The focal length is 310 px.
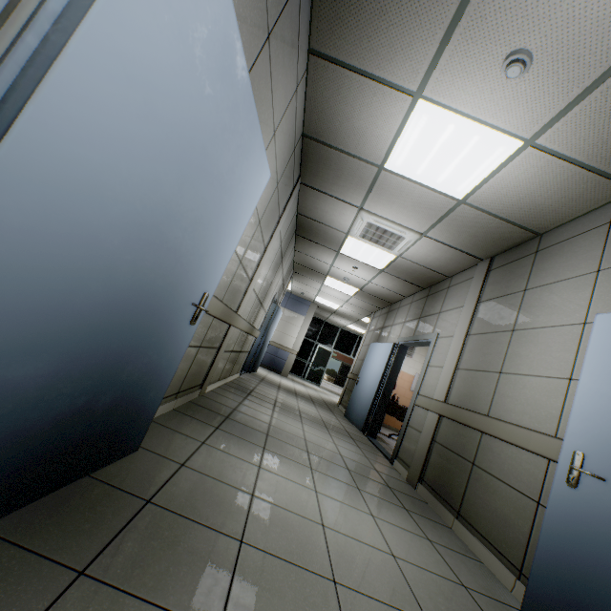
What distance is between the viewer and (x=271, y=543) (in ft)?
5.22

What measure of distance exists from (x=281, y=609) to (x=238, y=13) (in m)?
2.60

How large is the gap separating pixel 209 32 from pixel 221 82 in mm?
182

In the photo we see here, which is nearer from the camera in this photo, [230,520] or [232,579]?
[232,579]

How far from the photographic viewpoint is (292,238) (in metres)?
6.41

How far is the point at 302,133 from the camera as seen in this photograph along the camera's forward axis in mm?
3527

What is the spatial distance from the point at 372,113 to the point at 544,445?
3.18 metres

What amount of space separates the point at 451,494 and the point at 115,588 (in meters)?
3.25

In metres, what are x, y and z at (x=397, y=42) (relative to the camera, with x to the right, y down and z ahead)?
(0.67, -1.91, 2.22)

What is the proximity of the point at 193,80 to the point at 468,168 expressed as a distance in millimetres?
2842

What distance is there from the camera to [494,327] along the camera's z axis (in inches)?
144

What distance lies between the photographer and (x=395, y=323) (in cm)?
752

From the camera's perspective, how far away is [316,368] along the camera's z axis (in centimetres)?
1565

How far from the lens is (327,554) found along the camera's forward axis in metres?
1.71

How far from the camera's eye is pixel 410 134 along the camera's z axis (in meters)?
2.92

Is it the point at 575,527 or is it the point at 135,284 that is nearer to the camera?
the point at 135,284

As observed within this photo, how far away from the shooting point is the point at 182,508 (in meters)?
1.57

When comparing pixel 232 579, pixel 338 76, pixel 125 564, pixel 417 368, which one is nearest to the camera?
pixel 125 564

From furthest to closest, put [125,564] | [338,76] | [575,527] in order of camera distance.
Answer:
[338,76], [575,527], [125,564]

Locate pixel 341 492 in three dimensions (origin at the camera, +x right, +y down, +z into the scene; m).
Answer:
(0.32, 1.65, 2.71)

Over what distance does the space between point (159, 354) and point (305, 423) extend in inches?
151

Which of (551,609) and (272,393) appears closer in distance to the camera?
(551,609)

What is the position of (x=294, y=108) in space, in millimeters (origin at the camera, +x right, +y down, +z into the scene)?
(-103, -1850, 2867)
